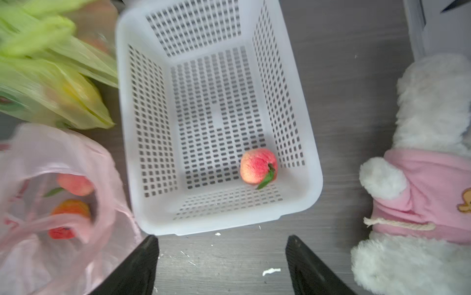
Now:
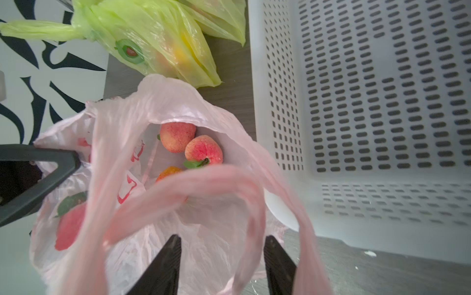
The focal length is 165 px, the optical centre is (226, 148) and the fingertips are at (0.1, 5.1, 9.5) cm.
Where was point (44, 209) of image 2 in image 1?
out of view
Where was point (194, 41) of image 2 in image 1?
[80, 94]
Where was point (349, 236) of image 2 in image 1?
[180, 230]
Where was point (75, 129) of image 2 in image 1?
out of view
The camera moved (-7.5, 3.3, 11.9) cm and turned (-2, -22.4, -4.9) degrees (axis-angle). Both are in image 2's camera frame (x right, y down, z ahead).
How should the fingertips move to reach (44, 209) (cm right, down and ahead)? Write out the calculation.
In image 1: out of view, so can't triangulate
Estimated depth ≈ 14.5 cm
Right of the camera ≈ -16.1 cm
Down from the camera ≈ 5.0 cm
Offset = (right, down, depth) - fingertips = (-16.1, 5.0, 14.5) - (0.1, 5.1, 9.5) = (-16.2, -0.1, 5.0) cm
Would the fingertips close on that exact spot? no
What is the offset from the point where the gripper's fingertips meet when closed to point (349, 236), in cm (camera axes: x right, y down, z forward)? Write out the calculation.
In image 1: (180, 230)
Lens distortion: small
With the camera's turn undone = (180, 230) rotated by (2, 22.4, 4.9) degrees = (240, 219)
Shift in x = 240 - 349 = -109 px
Pixels from centre = 240 - 226 = 14 px
Depth = (focal length × move right - pixels from centre × move ahead) / shift = (165 × (-7.5) - 14 × 11.9) / (-109) = (-1237.5 - 166.6) / (-109) = -1404.1 / (-109) = 12.9 cm
Right of the camera ≈ 9.7 cm
Down from the camera ≈ 6.4 cm
Offset = (right, down, depth) - fingertips = (9.7, 6.4, 12.9) - (0.1, 5.1, 9.5) = (9.6, 1.3, 3.4) cm
Would the fingertips close on that exact spot? no
